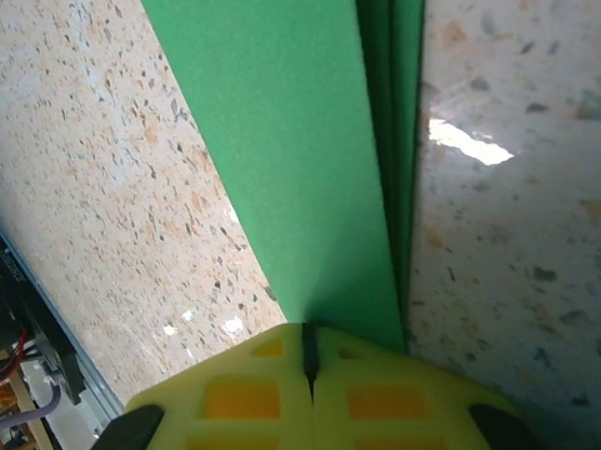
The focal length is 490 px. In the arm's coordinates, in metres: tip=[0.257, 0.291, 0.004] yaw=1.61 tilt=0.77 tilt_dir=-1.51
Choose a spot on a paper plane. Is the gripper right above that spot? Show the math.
Paper plane: at (270, 78)
Where the gripper would land: (323, 346)
Offset right in the picture ≈ -0.006 m
Offset up in the picture ≈ 0.052 m
Picture right, in the arm's axes = (cos(yaw), sin(yaw)) = (cos(1.61), sin(1.61)) = (-0.039, 0.999)
Picture up, in the arm's axes = (-sin(yaw), cos(yaw)) = (-0.999, -0.039)
Move = offset right × picture right + offset up × picture up = -0.006 × (-0.039, 0.999) + 0.052 × (-0.999, -0.039) = (-0.052, -0.008) m
Goal = tip + move = (0.257, 0.291) + (-0.052, -0.008) = (0.205, 0.283) m
Distance to move = √((-0.052)² + (-0.008)²) = 0.053 m
Lined up (within 0.02 m)? 0.053 ≥ 0.02, so no
